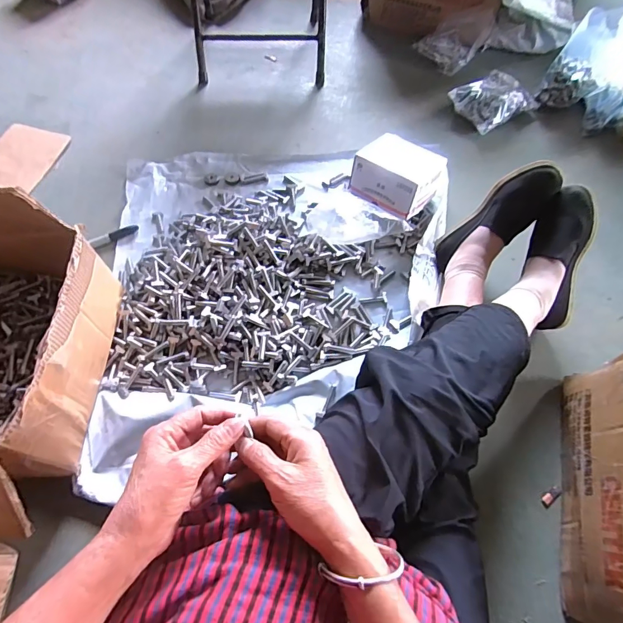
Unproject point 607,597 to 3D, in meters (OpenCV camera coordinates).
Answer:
(0.348, 0.336, 0.488)

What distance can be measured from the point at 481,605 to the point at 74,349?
583 millimetres

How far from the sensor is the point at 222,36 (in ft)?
3.82

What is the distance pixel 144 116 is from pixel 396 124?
2.060ft

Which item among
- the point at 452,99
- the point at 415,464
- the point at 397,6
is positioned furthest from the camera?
the point at 397,6

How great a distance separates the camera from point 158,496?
297mm

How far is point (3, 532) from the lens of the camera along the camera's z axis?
513 millimetres

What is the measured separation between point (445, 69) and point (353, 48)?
0.874 feet

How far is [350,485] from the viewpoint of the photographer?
14.48 inches

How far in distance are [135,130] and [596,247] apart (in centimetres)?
107.7

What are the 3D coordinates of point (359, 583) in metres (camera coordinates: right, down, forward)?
(0.033, 0.185, 0.282)

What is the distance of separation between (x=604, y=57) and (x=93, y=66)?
1.29m

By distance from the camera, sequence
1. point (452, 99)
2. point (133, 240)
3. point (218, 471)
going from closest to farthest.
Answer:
point (218, 471), point (133, 240), point (452, 99)

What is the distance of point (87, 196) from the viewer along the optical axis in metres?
0.91

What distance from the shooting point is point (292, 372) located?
701mm

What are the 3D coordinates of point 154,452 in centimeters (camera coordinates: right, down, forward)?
(-12.2, 10.9, 32.1)

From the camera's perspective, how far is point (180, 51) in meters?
1.13

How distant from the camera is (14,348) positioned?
62.2cm

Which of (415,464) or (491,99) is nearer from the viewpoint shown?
(415,464)

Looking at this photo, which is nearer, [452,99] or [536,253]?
[536,253]

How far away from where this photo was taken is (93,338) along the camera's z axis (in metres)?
0.65

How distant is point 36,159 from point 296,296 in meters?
0.71

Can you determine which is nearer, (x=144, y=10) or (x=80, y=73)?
(x=80, y=73)
